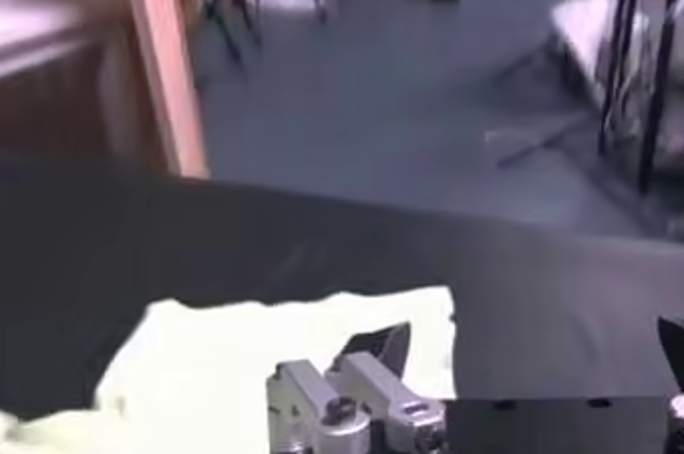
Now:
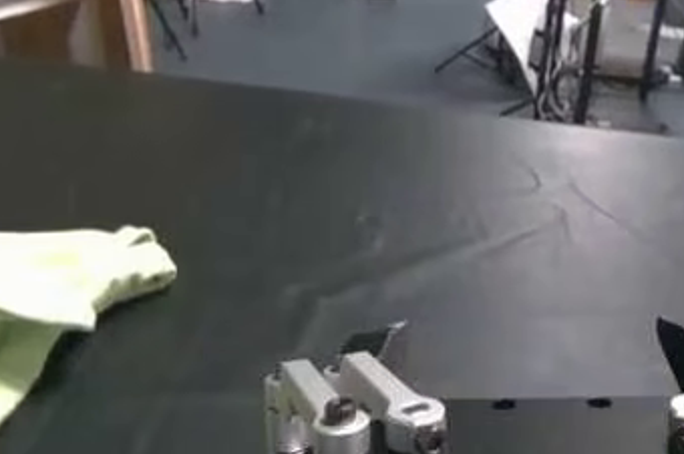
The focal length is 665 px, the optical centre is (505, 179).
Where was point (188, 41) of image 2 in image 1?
[250, 52]
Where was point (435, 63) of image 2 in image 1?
[498, 70]
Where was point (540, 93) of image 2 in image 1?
[607, 108]
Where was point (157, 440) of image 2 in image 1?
out of view
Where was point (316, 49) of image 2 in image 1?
[378, 58]
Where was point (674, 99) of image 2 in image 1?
out of view
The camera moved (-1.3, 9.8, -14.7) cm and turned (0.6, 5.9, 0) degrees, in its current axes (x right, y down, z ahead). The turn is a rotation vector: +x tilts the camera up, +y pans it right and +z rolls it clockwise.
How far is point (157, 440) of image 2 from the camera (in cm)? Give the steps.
Same point in image 1: out of view, so can't triangulate
Depth ≈ 25.9 cm
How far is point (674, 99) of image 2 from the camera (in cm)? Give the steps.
Same point in image 1: out of view, so can't triangulate
Depth ≈ 348.7 cm
